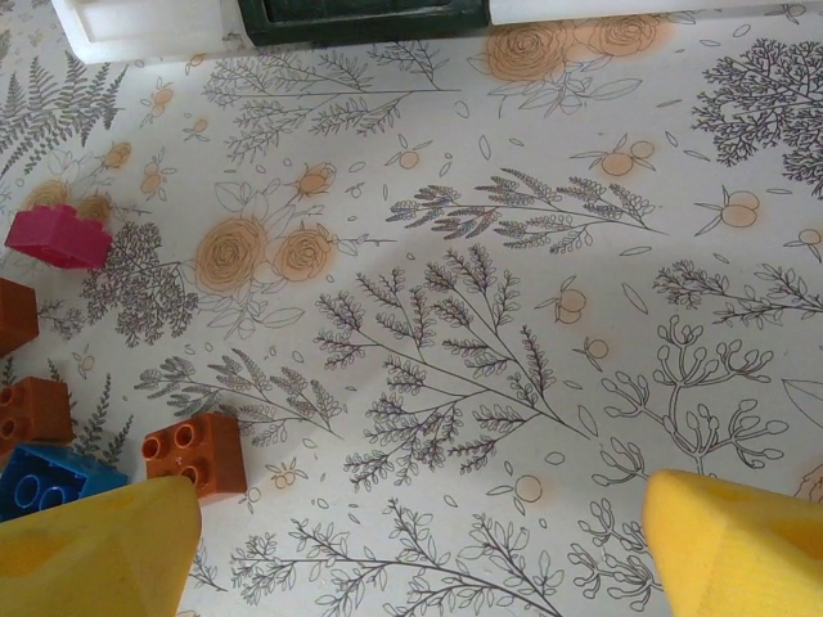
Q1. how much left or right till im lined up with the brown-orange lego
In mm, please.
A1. About 85 millimeters left, I think.

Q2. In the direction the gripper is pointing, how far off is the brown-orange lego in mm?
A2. 82 millimeters or so.

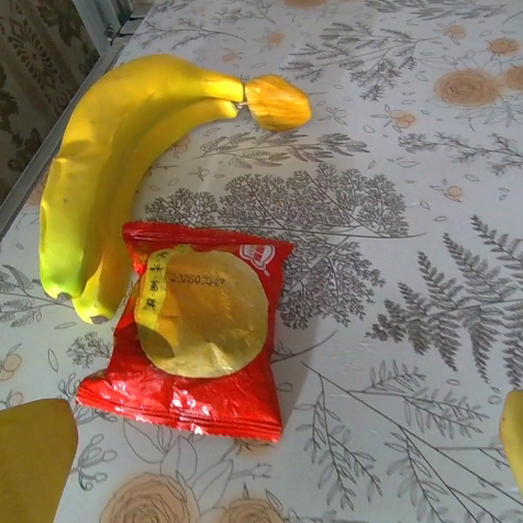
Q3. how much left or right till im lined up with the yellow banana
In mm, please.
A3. About 85 millimeters left, I think.

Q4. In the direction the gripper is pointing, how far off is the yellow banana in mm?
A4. 152 millimeters or so.

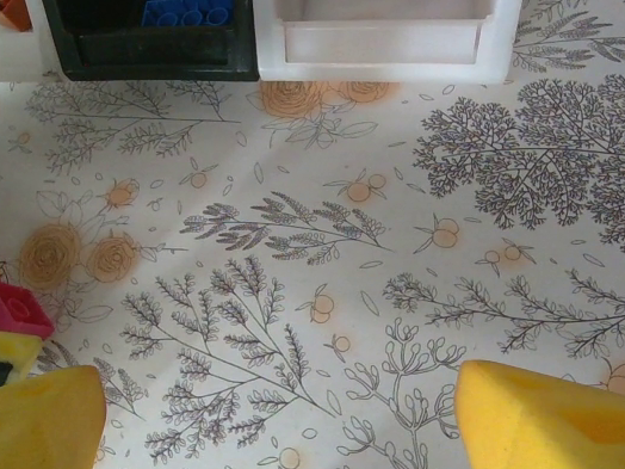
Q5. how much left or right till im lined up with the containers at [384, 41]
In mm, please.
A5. About 53 millimeters right, I think.

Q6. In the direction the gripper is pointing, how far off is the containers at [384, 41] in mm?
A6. 164 millimeters or so.

